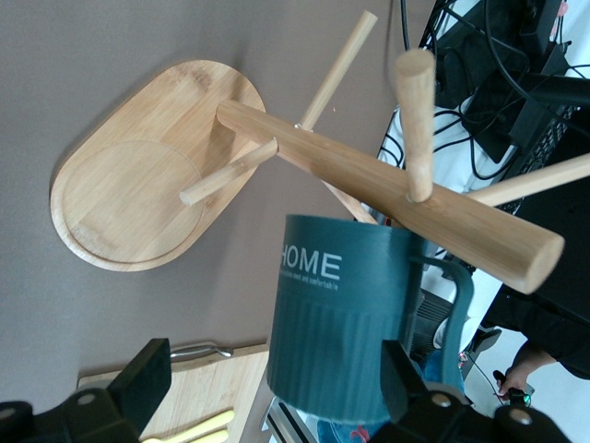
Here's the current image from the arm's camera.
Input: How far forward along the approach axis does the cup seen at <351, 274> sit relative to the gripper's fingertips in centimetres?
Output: 0.6 cm
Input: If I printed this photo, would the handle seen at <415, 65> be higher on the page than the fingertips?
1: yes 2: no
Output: 1
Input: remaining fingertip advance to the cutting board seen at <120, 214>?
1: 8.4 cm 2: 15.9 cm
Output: 2
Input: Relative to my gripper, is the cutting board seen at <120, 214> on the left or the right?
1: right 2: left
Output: 2
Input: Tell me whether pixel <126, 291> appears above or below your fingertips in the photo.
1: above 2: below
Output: 1
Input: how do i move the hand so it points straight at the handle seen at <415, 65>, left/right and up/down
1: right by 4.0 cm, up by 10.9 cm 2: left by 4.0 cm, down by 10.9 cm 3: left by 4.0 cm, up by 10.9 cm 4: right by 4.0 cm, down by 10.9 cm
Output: 1
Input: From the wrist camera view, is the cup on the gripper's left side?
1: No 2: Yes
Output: 1
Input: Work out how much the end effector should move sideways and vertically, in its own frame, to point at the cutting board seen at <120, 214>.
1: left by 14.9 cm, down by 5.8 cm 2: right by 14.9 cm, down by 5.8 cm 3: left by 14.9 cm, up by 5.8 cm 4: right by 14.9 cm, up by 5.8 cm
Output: 3
